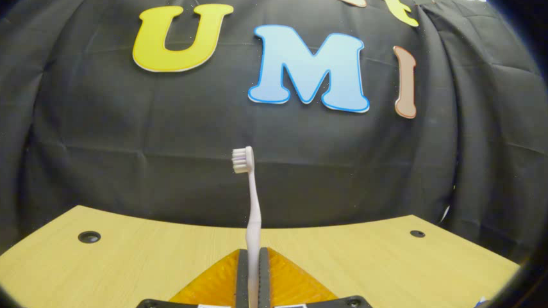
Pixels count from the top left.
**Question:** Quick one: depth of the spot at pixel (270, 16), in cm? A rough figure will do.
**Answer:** 53 cm

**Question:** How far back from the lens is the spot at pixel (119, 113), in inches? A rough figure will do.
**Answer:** 19 in

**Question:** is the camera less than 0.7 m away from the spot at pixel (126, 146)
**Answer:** Yes

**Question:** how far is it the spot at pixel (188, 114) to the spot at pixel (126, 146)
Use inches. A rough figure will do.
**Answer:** 9 in

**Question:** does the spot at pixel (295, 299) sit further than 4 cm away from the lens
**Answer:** Yes

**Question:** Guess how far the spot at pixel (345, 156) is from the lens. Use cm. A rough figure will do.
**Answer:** 65 cm

